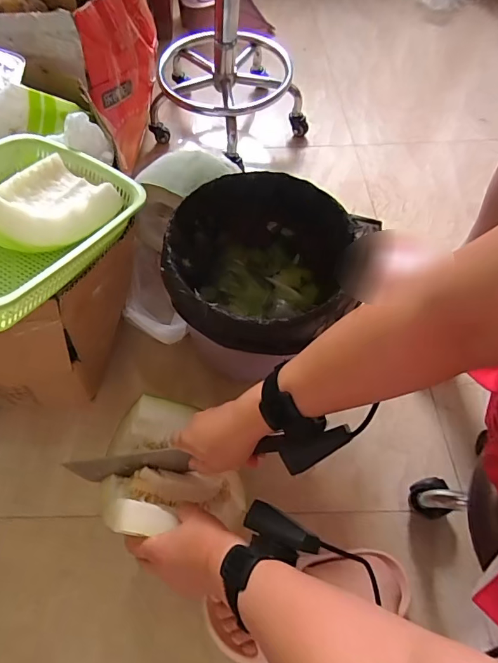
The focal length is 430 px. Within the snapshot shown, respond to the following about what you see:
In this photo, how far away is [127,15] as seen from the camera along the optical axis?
2.357 ft

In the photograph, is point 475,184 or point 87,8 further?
point 475,184

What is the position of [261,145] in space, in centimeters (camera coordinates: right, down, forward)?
(2.1, -52.7, 117.3)

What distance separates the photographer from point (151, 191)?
0.694 metres

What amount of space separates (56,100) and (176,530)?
0.609 m

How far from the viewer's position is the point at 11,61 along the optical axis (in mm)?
598

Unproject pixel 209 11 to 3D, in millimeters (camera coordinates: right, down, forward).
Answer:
(-128, -961, 1203)

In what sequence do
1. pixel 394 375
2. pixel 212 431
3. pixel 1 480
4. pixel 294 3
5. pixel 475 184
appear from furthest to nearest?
pixel 294 3, pixel 475 184, pixel 1 480, pixel 212 431, pixel 394 375

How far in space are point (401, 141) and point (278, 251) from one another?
60.8 cm

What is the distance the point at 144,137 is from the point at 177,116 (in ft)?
0.530

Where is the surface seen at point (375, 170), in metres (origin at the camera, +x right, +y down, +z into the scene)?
(0.290, -0.399, 1.062)

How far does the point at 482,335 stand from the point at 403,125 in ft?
3.268

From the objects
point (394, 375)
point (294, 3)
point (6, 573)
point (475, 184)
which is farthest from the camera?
point (294, 3)

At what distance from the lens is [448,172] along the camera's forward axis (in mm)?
1061

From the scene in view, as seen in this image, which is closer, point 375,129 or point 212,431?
point 212,431

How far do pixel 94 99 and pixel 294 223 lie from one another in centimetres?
44.0

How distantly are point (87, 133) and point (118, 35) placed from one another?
0.297 m

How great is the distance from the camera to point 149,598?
59.5 centimetres

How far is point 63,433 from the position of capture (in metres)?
0.734

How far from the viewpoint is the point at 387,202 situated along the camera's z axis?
97.2cm

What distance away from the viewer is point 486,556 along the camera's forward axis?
49.2 centimetres

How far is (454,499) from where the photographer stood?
0.596 m

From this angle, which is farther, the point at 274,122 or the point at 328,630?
the point at 274,122
